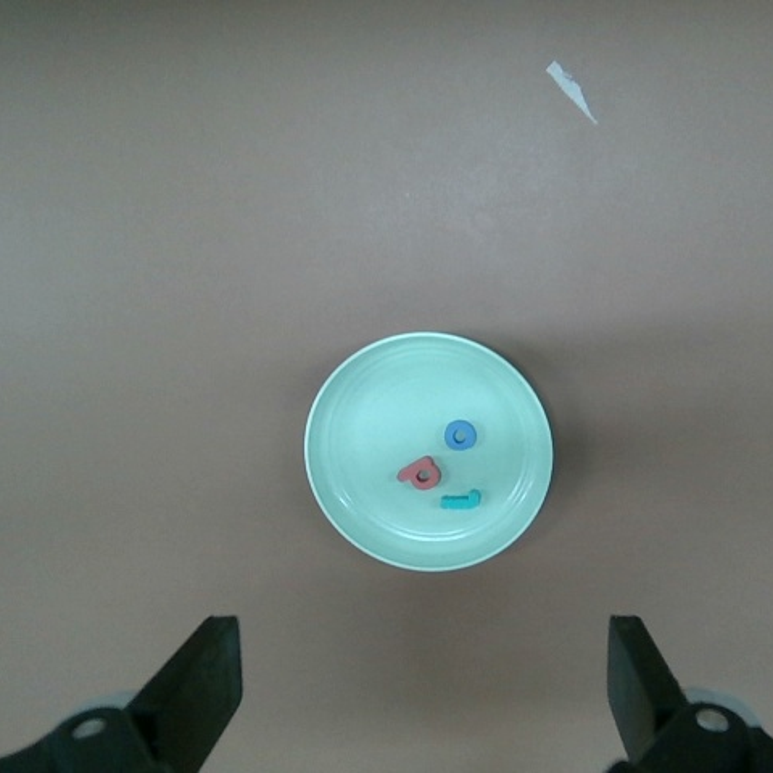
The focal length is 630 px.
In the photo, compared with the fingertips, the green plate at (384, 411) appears higher.
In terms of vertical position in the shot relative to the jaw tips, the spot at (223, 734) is further down.
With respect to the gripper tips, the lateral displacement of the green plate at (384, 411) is 2.3 inches left.
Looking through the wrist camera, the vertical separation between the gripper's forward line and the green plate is 0.7 inches up.
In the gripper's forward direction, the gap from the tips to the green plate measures 13.9 inches.
